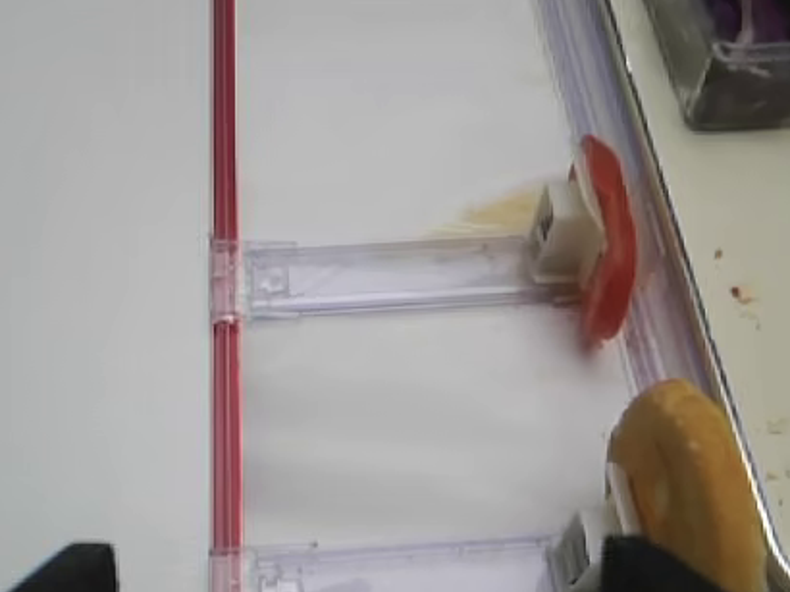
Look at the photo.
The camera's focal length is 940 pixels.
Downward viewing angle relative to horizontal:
55°
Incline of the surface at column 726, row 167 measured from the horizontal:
0°
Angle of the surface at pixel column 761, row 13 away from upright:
81°
